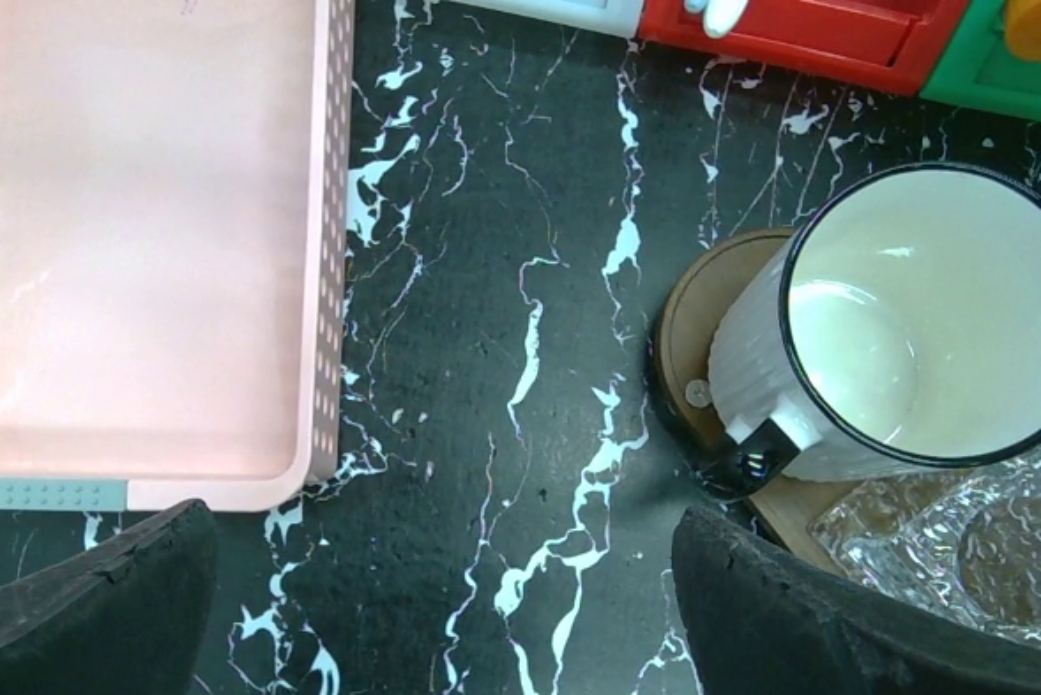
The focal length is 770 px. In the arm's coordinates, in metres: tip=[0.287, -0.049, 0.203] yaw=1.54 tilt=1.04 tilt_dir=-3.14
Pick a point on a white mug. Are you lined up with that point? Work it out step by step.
White mug: at (907, 354)
Where the gripper would land, going straight down: (478, 540)
Gap right in the picture ≈ 0.170 m
Gap up in the picture ≈ 0.070 m
Picture right, in the arm's axes = (cos(yaw), sin(yaw)) = (cos(1.54), sin(1.54)) = (0.031, 1.000)
Picture up, in the arm's axes = (-sin(yaw), cos(yaw)) = (-1.000, 0.031)
Move = gap right × picture right + gap up × picture up = 0.170 × (0.031, 1.000) + 0.070 × (-1.000, 0.031) = (-0.065, 0.172) m
Target = tip + move = (0.287, -0.049) + (-0.065, 0.172) = (0.222, 0.123) m
Length of the move = √((-0.065)² + 0.172²) = 0.184 m
Lined up (within 0.02 m)? 0.184 ≥ 0.02, so no
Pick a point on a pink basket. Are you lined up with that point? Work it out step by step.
Pink basket: at (59, 282)
Where the gripper would land, going straight down: (478, 540)
Gap right in the picture ≈ -0.199 m
Gap up in the picture ≈ 0.123 m
Picture right, in the arm's axes = (cos(yaw), sin(yaw)) = (cos(1.54), sin(1.54)) = (0.031, 1.000)
Picture up, in the arm's axes = (-sin(yaw), cos(yaw)) = (-1.000, 0.031)
Move = gap right × picture right + gap up × picture up = -0.199 × (0.031, 1.000) + 0.123 × (-1.000, 0.031) = (-0.129, -0.195) m
Target = tip + move = (0.287, -0.049) + (-0.129, -0.195) = (0.158, -0.244) m
Length of the move = √((-0.129)² + (-0.195)²) = 0.234 m
Lined up (within 0.02 m)? 0.234 ≥ 0.02, so no
